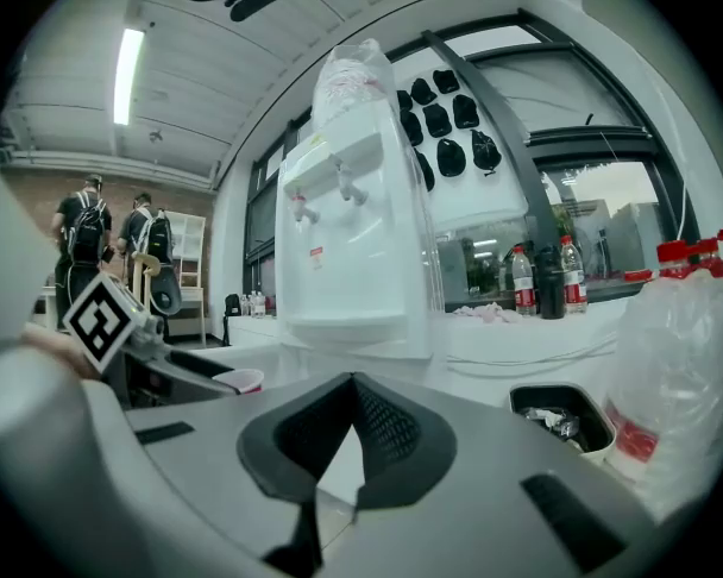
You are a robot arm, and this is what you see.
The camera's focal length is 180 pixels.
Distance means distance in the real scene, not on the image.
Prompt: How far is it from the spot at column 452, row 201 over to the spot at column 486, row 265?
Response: 0.349m

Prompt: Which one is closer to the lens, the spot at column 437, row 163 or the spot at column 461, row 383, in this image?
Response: The spot at column 461, row 383

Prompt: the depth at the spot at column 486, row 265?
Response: 0.750m

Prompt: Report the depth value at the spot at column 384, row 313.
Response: 0.248m

